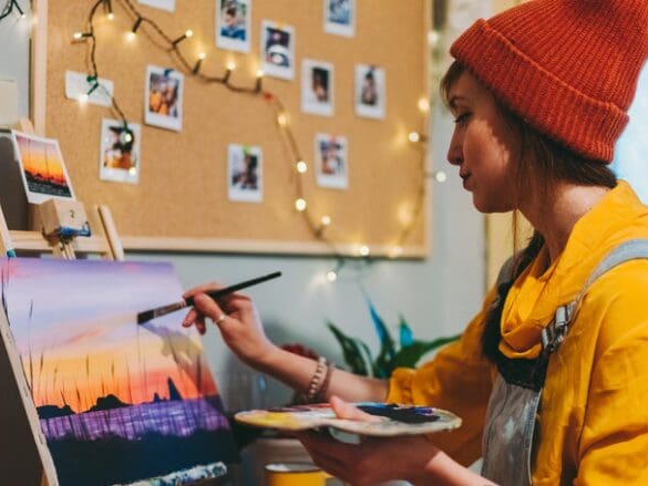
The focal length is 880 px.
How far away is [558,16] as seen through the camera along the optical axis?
124cm

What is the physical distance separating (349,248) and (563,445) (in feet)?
3.38

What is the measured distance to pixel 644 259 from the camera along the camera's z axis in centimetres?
115

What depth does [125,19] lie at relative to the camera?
5.54 ft

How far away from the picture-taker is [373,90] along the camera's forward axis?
86.5 inches

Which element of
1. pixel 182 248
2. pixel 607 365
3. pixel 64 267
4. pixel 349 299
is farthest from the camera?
pixel 349 299

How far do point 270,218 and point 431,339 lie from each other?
0.66m

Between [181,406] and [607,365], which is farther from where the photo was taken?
[181,406]

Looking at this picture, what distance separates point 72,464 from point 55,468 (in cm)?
3

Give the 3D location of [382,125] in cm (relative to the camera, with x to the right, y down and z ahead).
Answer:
(15, -30, 222)

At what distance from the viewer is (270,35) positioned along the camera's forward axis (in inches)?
76.9

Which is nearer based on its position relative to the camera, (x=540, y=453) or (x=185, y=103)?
(x=540, y=453)

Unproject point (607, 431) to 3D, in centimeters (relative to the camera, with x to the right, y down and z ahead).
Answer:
(35, 23, 108)

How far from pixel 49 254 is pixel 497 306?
0.79 meters

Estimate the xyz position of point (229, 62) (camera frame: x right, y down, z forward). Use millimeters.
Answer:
(-200, -383, 1878)

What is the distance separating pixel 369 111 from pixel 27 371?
3.96 ft

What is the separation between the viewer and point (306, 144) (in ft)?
6.65

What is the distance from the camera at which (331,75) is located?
2094 millimetres

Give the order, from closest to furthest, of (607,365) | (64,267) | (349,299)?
(607,365) < (64,267) < (349,299)

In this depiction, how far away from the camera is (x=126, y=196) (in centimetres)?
169

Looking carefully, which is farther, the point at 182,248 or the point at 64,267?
the point at 182,248

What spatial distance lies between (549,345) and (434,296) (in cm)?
118

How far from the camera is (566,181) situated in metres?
1.27
